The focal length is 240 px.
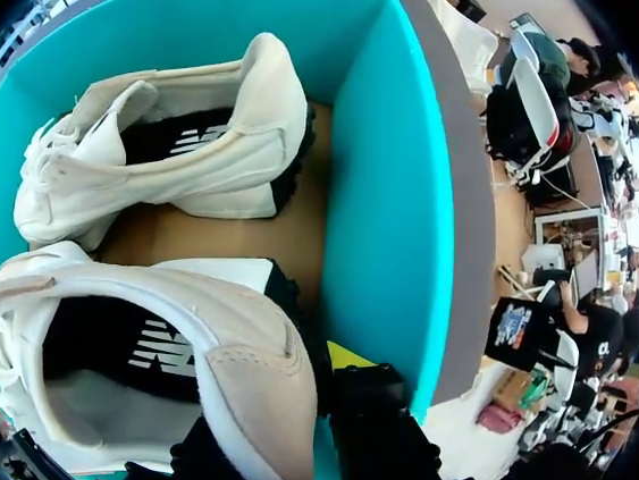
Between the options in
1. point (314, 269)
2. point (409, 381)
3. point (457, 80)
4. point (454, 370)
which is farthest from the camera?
point (457, 80)

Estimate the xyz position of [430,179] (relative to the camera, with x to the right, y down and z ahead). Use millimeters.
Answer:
(37, -20, 72)

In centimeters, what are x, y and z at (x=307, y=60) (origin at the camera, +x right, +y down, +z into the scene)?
(-0.8, -14.3, 15.2)

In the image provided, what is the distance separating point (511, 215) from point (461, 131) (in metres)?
1.585

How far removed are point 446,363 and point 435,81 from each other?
378 mm

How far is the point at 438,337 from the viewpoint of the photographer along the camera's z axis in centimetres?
6.6

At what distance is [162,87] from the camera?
0.329ft

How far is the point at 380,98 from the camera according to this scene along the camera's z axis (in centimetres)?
11.0

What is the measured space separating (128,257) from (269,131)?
16.9 cm

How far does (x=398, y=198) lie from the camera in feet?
0.305

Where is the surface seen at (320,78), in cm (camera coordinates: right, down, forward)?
(0.3, -13.9, 17.3)

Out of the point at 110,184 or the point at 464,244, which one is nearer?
the point at 110,184

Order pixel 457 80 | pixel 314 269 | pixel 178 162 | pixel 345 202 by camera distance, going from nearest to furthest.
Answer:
pixel 178 162 < pixel 345 202 < pixel 314 269 < pixel 457 80

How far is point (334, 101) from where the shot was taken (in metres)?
0.203

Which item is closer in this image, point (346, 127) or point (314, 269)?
point (346, 127)

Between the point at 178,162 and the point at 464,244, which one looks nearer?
the point at 178,162

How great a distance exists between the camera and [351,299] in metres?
0.135

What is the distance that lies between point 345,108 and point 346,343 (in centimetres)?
17.0

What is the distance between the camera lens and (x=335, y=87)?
7.22 inches

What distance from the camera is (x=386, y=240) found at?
0.333 ft

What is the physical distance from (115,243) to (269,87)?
7.52 inches

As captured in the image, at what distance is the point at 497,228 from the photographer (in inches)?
49.44
